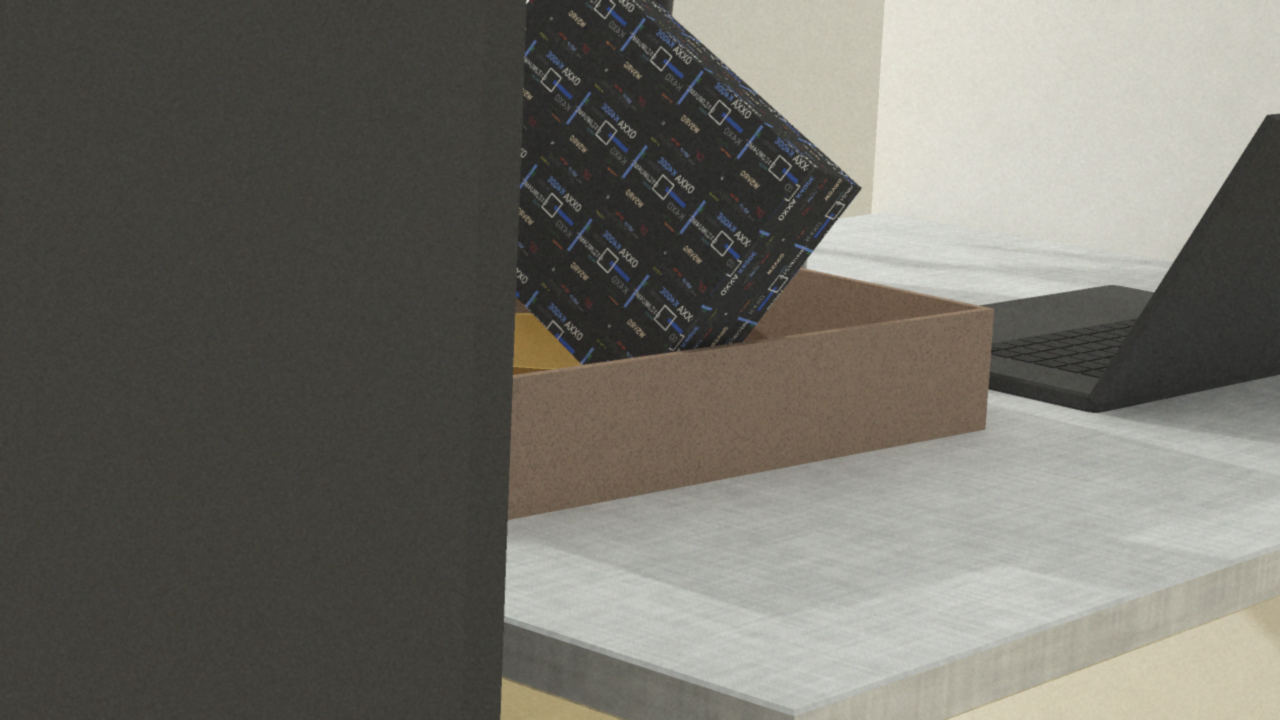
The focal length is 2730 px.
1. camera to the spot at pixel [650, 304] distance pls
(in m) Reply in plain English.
Roughly 1.49 m from the viewpoint.
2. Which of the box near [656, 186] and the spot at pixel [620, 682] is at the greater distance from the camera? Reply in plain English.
It's the box near [656, 186].
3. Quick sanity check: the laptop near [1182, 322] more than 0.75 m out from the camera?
Yep
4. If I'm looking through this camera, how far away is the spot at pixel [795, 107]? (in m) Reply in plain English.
Roughly 6.29 m from the viewpoint.
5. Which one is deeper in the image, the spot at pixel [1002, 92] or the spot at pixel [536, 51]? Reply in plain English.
the spot at pixel [1002, 92]
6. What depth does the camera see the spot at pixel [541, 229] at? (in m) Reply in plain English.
It's 1.54 m away.
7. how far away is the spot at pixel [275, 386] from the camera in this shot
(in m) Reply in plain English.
It's about 1.01 m away.
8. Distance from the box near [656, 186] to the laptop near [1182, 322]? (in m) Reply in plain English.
Roughly 0.40 m in a straight line.
